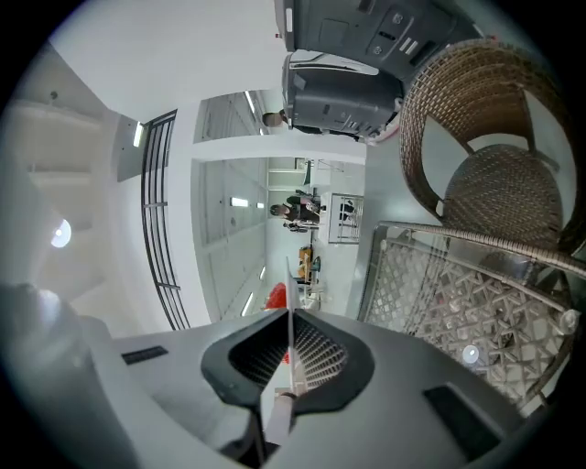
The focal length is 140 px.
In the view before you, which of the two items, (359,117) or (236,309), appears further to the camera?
(236,309)

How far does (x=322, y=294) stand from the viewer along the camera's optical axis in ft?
14.598

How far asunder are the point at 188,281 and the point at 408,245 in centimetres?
247.1

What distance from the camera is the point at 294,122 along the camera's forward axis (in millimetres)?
1075

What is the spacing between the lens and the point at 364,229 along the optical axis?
5.110 ft

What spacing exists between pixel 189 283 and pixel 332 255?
10.720ft

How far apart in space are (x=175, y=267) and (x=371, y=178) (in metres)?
3.132

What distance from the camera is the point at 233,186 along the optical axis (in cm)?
326.7

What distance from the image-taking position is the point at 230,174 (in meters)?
3.033

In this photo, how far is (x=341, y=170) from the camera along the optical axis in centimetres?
302.1

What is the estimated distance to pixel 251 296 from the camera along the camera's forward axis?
400.8 centimetres

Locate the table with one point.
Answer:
[439, 275]

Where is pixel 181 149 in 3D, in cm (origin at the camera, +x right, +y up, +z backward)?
(-149.2, 120.0, -135.8)

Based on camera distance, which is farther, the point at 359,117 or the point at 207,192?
the point at 207,192

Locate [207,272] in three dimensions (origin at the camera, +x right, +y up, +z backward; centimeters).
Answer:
(-158.5, -61.0, -228.0)

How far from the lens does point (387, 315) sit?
1.145ft

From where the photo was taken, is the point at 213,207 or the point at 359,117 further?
the point at 213,207

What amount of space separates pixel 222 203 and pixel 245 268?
2.376 metres

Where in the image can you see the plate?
(288, 299)
